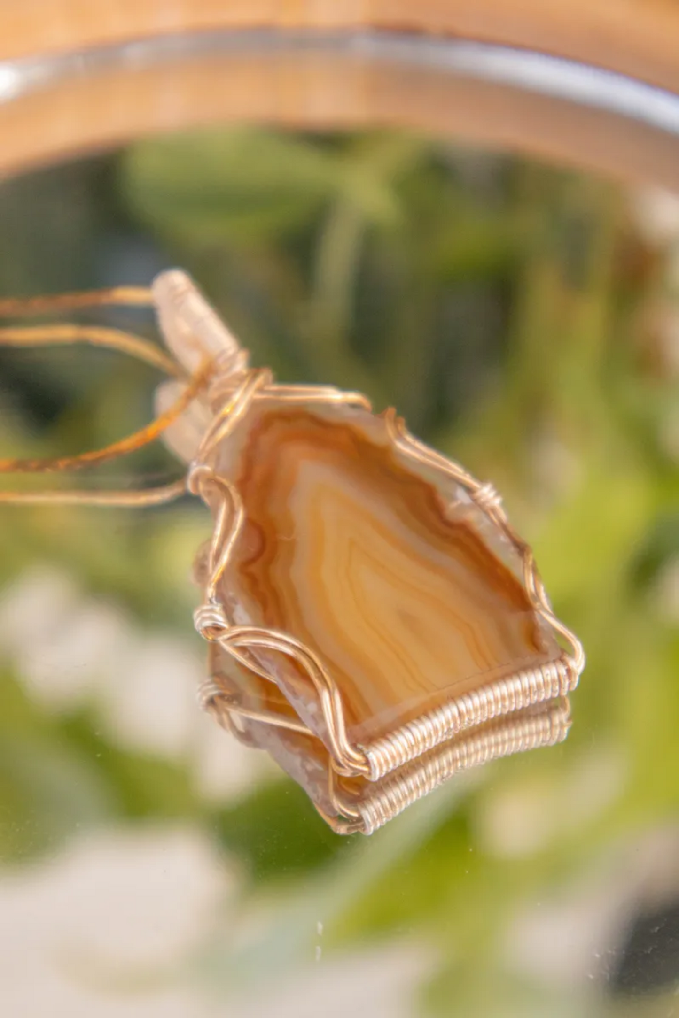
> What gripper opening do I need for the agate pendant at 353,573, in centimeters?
Around 3.2 centimeters across.
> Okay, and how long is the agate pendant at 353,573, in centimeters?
About 5.3 centimeters.
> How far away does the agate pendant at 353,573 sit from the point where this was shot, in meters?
The depth is 0.152 meters.
